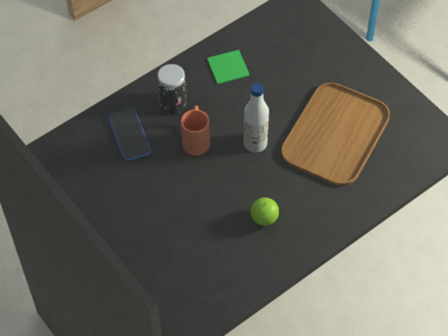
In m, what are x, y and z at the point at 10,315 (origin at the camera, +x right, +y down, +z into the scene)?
(-0.679, 0.470, 3.472)

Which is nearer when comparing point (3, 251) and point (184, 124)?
point (184, 124)

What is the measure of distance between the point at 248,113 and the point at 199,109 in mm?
230

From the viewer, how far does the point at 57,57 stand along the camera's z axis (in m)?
4.049

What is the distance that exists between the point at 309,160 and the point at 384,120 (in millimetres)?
236

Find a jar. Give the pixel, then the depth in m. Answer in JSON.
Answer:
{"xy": [171, 89], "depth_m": 2.744}

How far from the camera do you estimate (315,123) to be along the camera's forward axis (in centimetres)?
281.6

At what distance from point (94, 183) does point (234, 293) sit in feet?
1.525

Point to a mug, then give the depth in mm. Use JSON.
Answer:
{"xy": [195, 131], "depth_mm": 2682}

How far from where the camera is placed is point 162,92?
9.068 ft

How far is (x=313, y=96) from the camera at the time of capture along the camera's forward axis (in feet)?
9.382

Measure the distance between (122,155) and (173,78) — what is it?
0.237 metres

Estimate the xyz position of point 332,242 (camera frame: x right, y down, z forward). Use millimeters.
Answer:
(261, 180, 2626)

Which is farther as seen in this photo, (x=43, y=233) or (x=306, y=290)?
(x=306, y=290)

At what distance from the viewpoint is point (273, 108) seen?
112.03 inches

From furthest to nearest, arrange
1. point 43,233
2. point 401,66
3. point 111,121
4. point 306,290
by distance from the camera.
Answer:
1. point 401,66
2. point 306,290
3. point 111,121
4. point 43,233

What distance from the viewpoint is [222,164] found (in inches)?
108.32

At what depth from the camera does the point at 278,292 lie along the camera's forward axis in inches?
100.60

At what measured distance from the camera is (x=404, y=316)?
346.4 centimetres
